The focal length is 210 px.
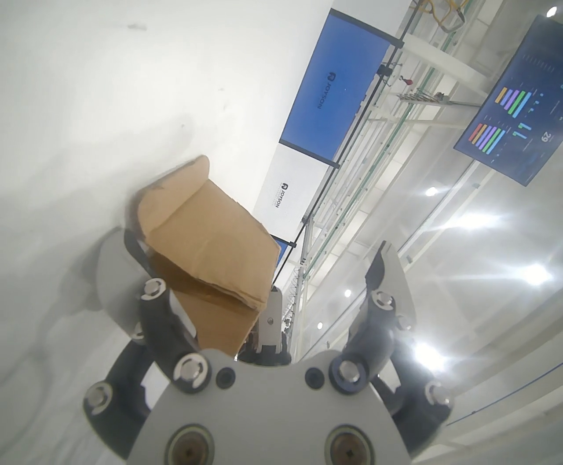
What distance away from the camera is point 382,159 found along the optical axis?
5170 millimetres

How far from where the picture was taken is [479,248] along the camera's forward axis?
3.525 m

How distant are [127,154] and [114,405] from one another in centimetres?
9.0

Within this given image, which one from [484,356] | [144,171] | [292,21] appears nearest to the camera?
[144,171]

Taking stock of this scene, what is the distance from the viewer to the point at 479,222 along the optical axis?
11.713ft

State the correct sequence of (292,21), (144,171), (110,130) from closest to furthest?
(110,130) → (144,171) → (292,21)

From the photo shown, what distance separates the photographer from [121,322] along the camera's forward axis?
0.078 metres

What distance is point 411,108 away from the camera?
4.662 metres

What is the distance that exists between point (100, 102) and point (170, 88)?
3.7 cm

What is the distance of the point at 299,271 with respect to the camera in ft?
21.546

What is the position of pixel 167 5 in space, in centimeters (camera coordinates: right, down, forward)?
(-3.8, -8.1, 6.8)

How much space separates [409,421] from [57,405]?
0.543ft

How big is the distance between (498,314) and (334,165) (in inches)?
143.56

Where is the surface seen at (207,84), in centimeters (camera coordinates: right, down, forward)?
(-3.8, -8.4, 11.7)

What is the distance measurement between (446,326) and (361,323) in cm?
522.1

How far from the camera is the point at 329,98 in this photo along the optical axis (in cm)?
252.9

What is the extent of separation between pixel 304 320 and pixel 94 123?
7167 millimetres

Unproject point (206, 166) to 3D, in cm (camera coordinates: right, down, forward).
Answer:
(-4.8, -4.8, 15.2)

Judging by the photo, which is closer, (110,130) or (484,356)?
(110,130)

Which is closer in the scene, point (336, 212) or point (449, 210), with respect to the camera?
point (449, 210)

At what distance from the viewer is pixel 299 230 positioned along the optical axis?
3.513 m

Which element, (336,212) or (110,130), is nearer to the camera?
(110,130)

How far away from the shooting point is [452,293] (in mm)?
3789
